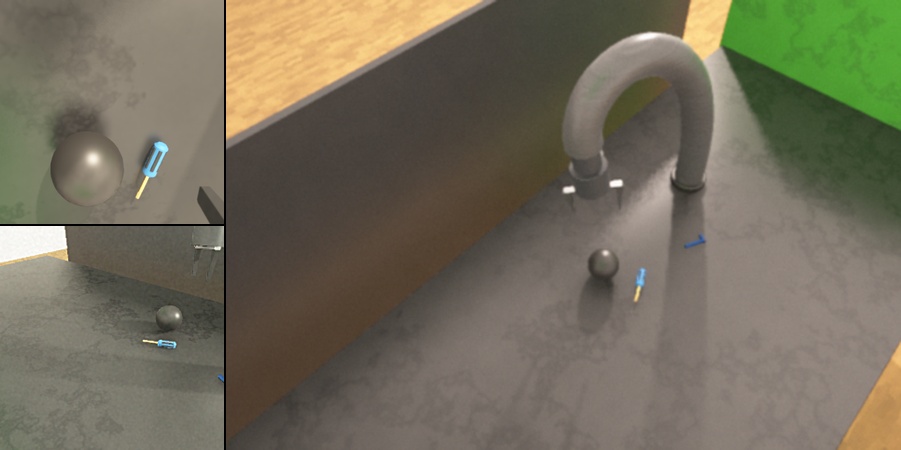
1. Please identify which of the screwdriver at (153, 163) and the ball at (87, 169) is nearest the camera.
the ball
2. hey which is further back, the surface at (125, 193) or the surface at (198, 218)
the surface at (198, 218)
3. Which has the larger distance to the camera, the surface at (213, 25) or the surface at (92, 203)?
the surface at (213, 25)
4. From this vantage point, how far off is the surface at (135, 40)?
around 22.0 centimetres
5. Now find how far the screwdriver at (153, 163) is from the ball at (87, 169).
around 10.4 centimetres
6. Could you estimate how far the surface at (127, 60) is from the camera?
around 22.7 centimetres
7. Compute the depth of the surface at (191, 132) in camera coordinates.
around 28.4 centimetres
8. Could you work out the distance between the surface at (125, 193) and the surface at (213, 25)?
around 21.2 centimetres
